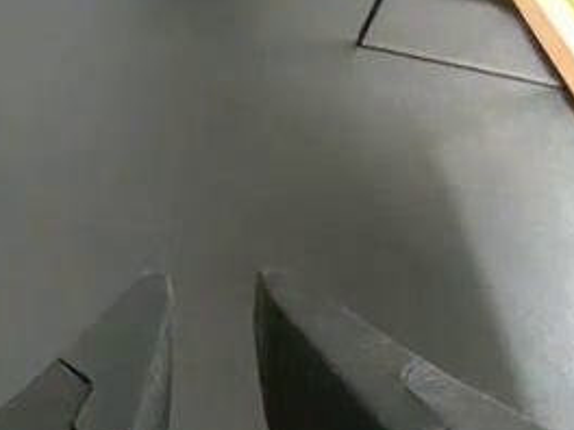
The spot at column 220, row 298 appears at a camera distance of 14.4 in.
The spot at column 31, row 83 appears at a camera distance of 17.0 in.
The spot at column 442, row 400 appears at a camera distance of 2.8 in.
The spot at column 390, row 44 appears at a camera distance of 24.4 in.
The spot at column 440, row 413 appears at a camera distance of 2.7 in.
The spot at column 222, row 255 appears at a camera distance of 15.3 in.
